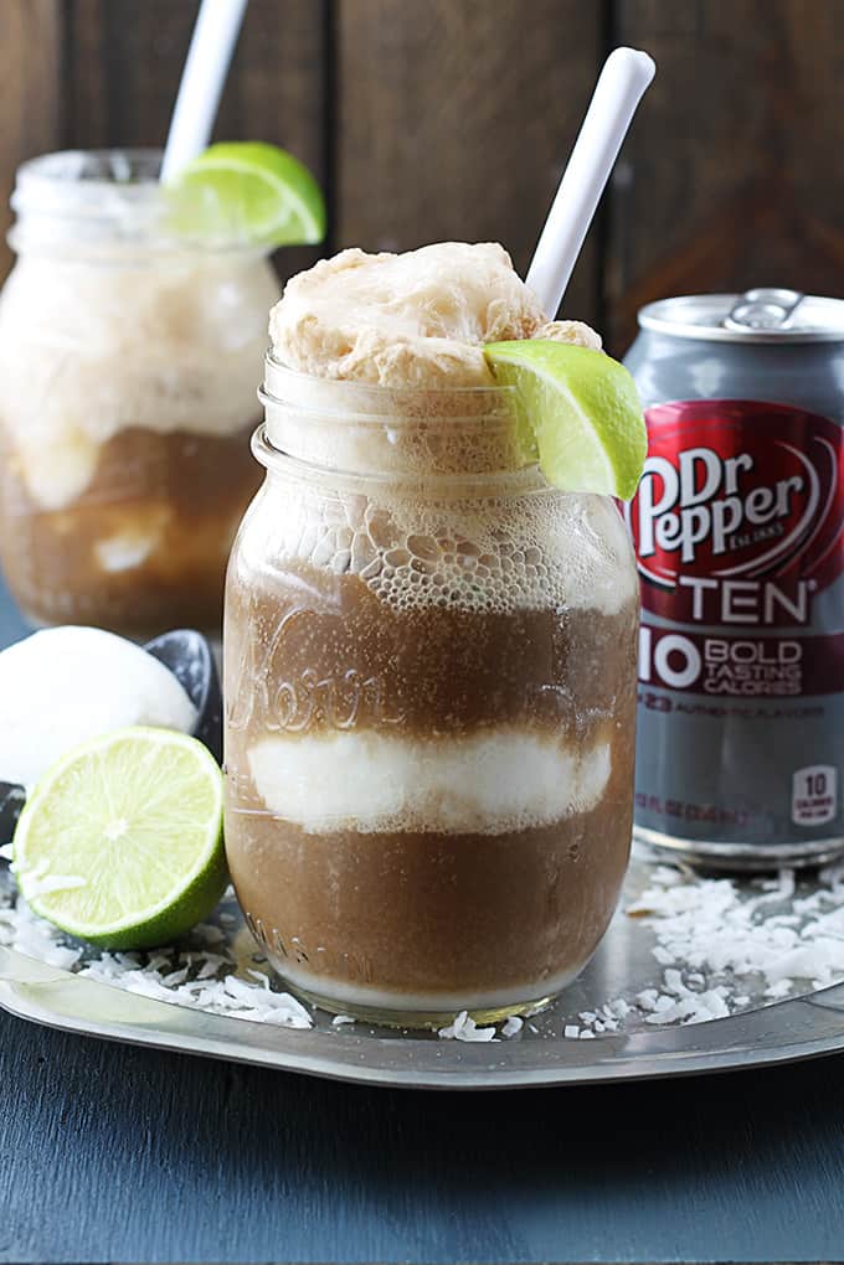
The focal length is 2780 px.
Q: What's the glass mason jar with float @ (423,703)'s width?
A: 3.1 inches
Q: Estimate the physical length of the glass mason jar with float @ (423,703) from the picture.
A: 4.8 inches
Q: Please estimate the real-world length of the scoop of vanilla ice cream @ (408,315), taking its longest visible dimension.
A: 2.4 inches
Q: How wide is the halved lime @ (124,840), for grasping purposes?
A: 1.9 inches
Q: So how far away from us is the halved lime @ (124,840) in this picture?
A: 22.7 inches
